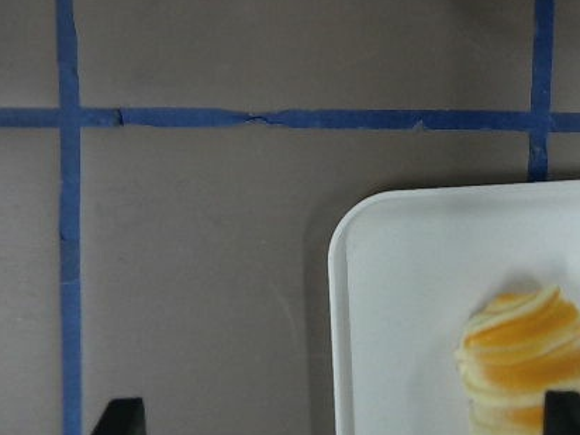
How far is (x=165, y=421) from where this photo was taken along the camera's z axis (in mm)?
350

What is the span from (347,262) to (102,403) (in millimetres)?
147

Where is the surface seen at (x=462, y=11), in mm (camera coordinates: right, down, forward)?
(86, -103, 318)

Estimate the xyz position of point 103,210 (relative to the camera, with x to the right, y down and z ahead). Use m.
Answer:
(-0.094, -0.004, 0.331)

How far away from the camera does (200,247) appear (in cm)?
33.5

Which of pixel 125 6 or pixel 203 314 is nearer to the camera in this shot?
pixel 125 6

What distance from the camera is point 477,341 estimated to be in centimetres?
31.5

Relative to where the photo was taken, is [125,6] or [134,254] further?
[134,254]

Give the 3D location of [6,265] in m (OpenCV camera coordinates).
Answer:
(-0.144, 0.024, 0.335)

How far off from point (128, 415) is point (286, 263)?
0.203m

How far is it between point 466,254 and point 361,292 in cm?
5.8

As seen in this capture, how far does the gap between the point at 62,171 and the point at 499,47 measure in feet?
0.749

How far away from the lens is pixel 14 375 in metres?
0.345

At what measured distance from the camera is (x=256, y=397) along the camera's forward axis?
13.74 inches

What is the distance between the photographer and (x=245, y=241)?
1.100 ft

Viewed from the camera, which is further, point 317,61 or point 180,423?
point 180,423

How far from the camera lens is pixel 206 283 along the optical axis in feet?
1.110

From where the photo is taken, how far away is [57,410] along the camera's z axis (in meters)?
0.348

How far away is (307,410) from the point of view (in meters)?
0.350

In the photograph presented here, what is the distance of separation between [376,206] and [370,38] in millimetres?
84

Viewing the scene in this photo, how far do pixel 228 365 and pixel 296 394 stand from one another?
0.039m
